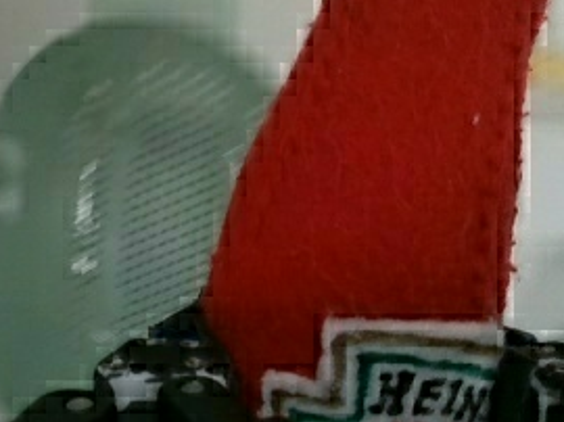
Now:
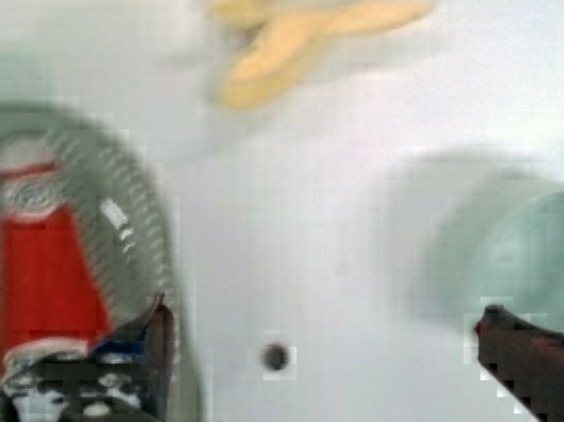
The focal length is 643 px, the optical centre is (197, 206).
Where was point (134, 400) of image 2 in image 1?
on the gripper
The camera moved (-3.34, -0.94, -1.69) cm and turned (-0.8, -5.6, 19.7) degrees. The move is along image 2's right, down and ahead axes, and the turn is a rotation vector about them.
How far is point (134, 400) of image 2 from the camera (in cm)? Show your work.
Match in image 1: it moves with the camera, so can't triangulate
Depth by eye ≈ 10.8 cm
